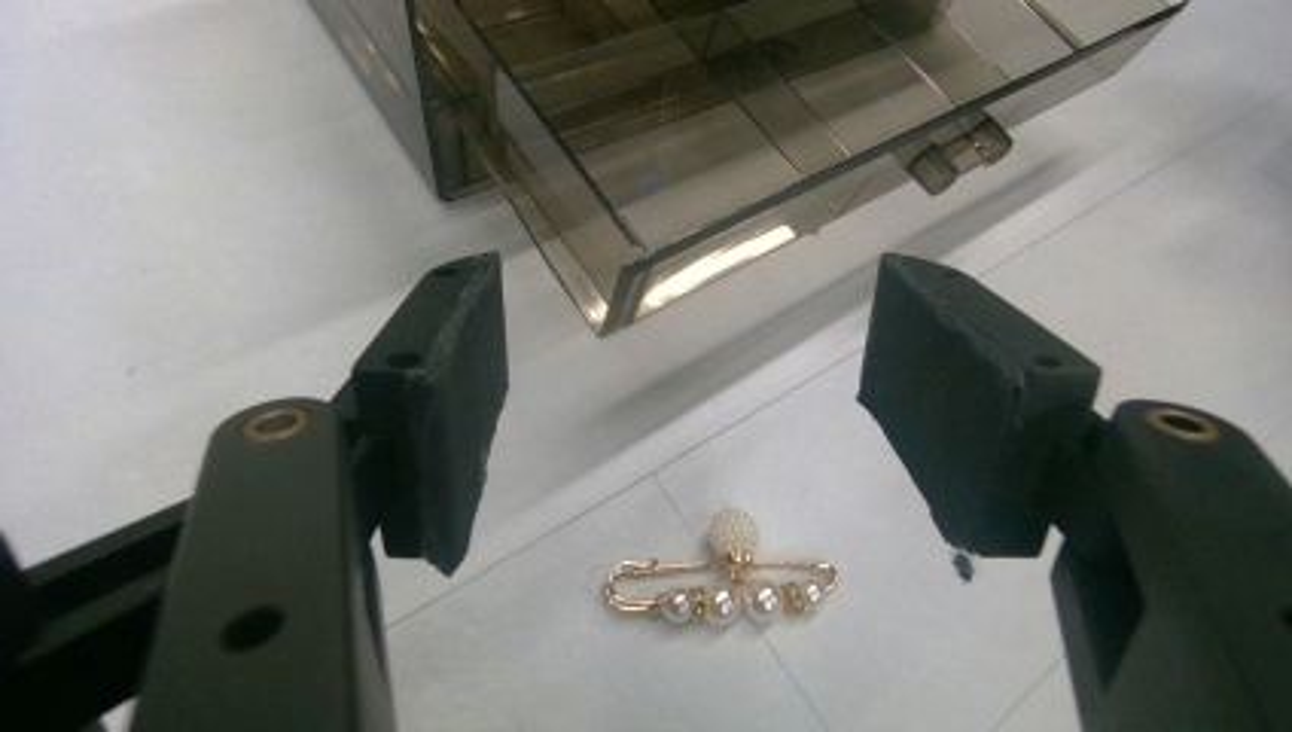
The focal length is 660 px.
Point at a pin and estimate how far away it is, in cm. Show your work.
Location: (748, 593)
Endpoints: (614, 567), (833, 567)
Apparent size = 833 − 614 = 219 px
Real size ≈ 5.4 cm
Distance = focal length × real size ÷ apparent size = 660 × 5.4 ÷ 219 = 16.3 cm
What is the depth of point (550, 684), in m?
0.141
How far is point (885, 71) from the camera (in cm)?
27.0
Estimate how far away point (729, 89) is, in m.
0.240
